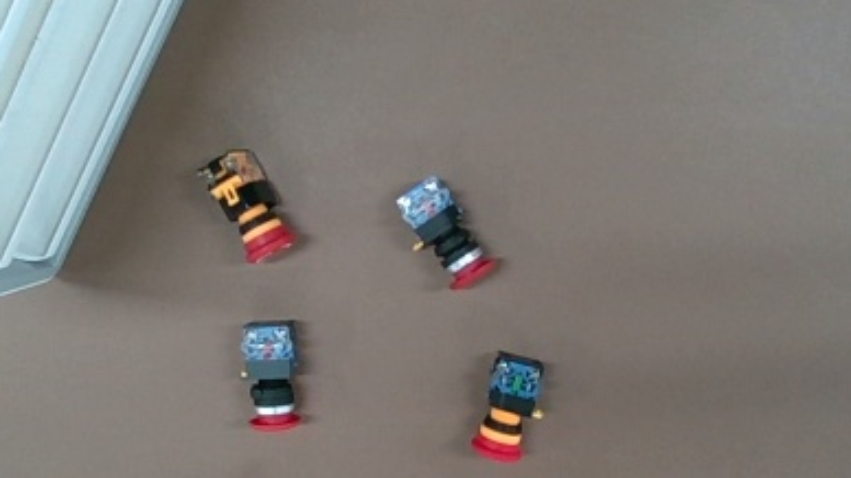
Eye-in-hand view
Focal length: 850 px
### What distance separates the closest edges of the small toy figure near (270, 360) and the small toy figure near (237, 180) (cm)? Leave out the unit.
4.4

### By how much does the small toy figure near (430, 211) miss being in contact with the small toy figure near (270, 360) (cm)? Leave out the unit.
10.7

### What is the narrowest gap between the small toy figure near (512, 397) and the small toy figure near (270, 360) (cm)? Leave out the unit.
12.5

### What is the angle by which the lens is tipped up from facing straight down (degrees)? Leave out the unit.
5

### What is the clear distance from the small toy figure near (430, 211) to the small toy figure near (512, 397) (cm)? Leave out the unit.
5.2

